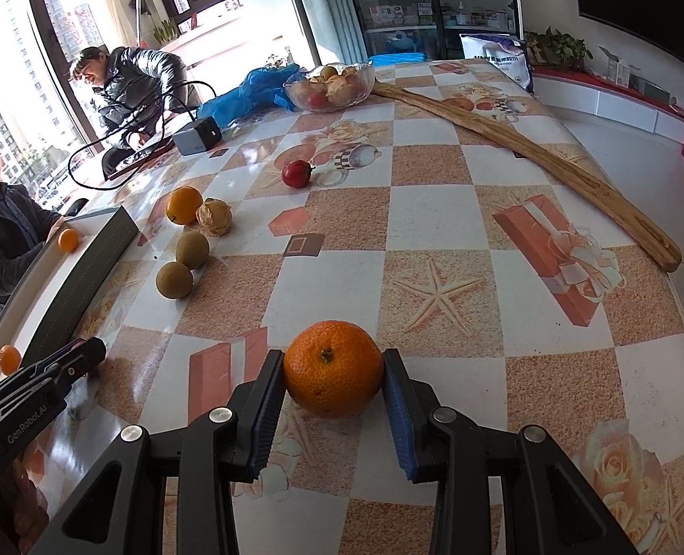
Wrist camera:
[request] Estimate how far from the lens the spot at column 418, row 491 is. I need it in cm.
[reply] 9.5
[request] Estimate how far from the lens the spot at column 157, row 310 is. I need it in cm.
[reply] 18.9
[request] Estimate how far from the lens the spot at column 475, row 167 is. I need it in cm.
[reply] 21.3
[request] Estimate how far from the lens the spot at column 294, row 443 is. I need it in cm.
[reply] 11.7
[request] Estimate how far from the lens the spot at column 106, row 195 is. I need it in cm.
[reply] 40.5
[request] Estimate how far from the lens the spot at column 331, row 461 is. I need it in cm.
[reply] 11.0
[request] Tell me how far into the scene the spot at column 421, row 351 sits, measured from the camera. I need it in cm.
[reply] 13.4
